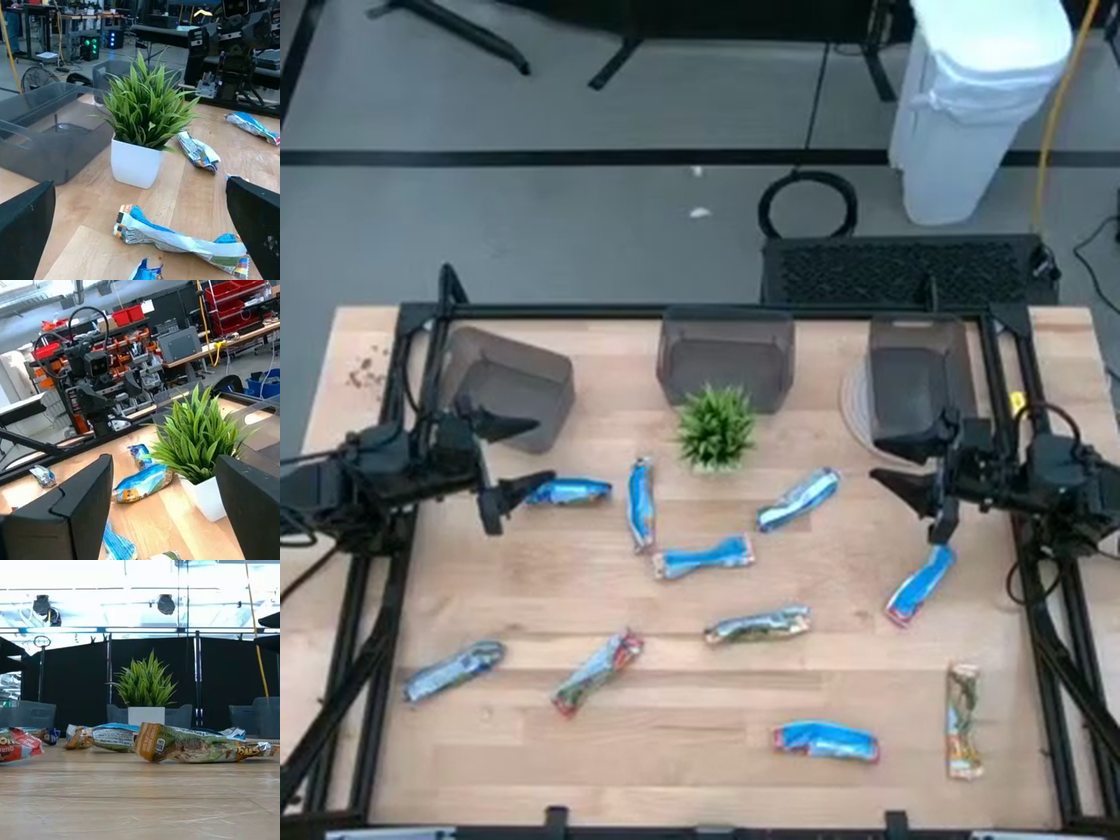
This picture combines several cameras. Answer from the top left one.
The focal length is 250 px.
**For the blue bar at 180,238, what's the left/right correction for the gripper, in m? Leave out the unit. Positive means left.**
-0.051

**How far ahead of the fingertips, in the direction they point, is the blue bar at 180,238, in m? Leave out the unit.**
0.095

